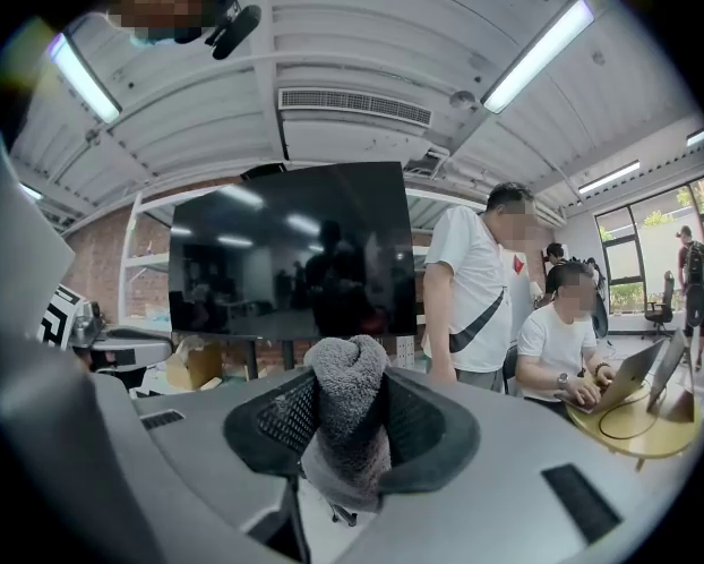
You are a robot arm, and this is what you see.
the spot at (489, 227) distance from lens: 54.4 centimeters
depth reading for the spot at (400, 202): 60.9 centimeters
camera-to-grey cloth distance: 8.7 centimeters
